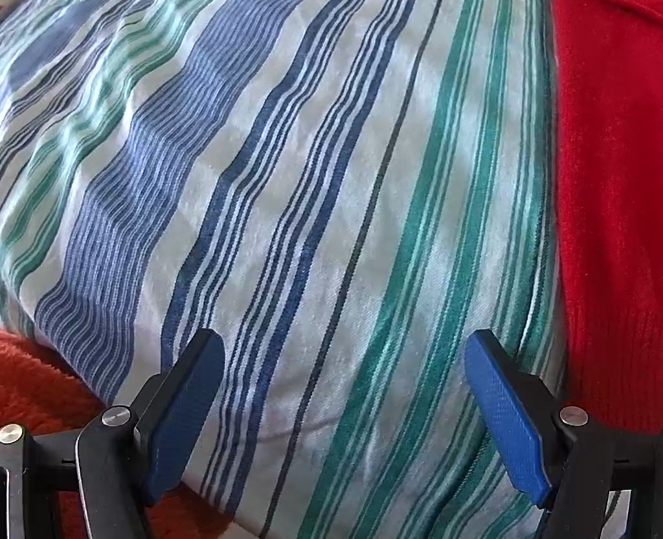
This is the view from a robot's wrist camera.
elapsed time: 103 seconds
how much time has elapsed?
103 seconds
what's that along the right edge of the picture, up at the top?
it's a piece of red knitted fabric, maybe a sweater.
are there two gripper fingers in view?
yes, there are two
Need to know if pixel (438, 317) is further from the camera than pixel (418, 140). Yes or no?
no
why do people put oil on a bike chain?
oil cuts down friction and helps keep the chain from wearing out or rusting.
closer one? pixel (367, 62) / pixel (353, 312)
That would be pixel (353, 312).
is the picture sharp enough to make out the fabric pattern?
yeah, it's fairly clear
